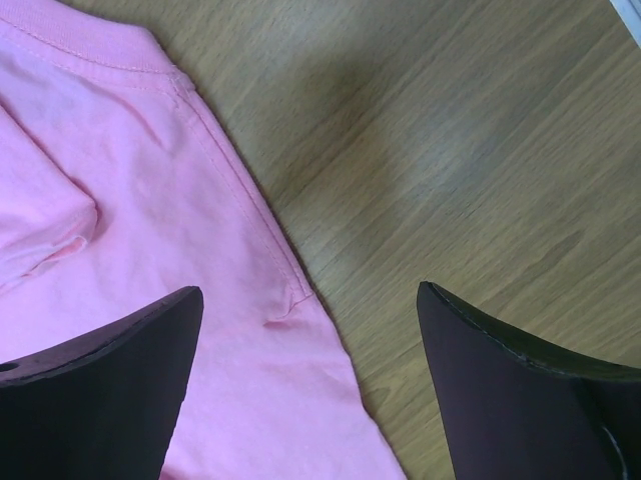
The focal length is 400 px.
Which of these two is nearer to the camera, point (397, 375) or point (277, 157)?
point (277, 157)

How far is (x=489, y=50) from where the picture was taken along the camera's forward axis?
0.532 feet

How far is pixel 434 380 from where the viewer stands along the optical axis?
5.17 inches

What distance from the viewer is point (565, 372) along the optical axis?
6.7cm

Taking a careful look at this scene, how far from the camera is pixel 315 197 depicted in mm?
188

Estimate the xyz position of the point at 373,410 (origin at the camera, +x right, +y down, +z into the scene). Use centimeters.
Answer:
(3.1, 10.3, 24.1)

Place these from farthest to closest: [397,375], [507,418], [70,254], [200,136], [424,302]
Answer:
[397,375]
[70,254]
[200,136]
[424,302]
[507,418]

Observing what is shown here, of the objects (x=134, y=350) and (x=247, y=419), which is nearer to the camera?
(x=134, y=350)

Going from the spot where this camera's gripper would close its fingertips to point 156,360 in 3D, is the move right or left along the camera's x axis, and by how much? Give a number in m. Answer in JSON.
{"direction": "left", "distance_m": 0.041}

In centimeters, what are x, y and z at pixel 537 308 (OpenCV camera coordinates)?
(11.6, 3.5, 21.1)

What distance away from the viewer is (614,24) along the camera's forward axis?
15.8cm

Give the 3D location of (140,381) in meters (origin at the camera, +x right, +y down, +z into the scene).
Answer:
(-0.046, 0.035, 0.100)

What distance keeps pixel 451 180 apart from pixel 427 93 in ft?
0.135

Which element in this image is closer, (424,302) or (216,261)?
(424,302)

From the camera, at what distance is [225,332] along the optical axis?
217 millimetres

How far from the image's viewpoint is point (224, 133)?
0.176 m

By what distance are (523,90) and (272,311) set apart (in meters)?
0.158

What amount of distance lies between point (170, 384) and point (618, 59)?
0.694ft

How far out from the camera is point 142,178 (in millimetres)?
182

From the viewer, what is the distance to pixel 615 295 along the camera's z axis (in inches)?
8.20

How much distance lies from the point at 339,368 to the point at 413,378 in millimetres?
44

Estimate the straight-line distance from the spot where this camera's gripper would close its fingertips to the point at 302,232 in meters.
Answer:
0.052

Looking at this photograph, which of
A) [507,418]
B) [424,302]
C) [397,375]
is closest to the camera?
[507,418]

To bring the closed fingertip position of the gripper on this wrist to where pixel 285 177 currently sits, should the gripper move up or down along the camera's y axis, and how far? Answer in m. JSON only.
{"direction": "up", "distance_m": 0.050}

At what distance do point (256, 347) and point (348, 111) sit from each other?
135mm

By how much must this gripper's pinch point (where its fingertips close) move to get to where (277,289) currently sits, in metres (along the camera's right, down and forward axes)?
(-0.018, 0.005, 0.057)

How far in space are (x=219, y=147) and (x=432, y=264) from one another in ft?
0.386
